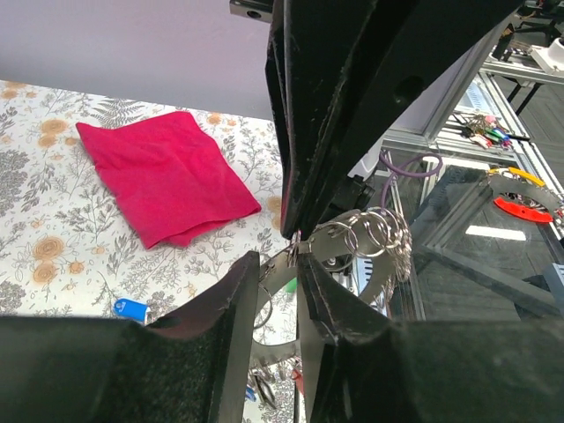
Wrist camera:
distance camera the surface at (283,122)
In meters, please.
Approx. 0.146 m.
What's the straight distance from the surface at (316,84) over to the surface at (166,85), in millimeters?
Approx. 753 mm.
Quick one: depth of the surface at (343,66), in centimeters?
Approx. 8.8 cm.
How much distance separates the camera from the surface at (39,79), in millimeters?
Approx. 753 mm.
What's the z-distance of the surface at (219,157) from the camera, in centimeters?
Approx. 64.0 cm.
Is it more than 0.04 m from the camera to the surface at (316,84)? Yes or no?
Yes.
